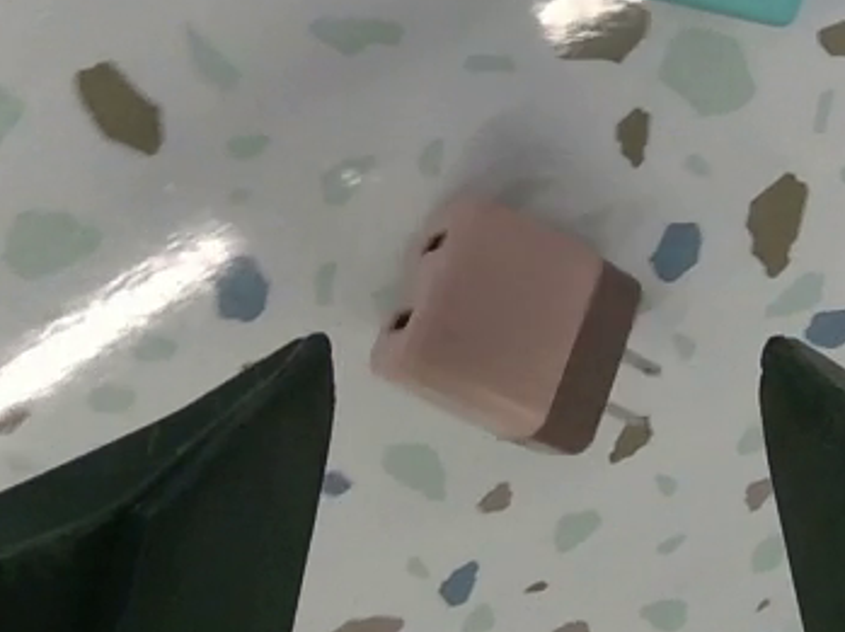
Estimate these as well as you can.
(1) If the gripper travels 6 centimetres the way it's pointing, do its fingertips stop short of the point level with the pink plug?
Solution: No
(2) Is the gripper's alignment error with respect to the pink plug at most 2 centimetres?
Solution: No
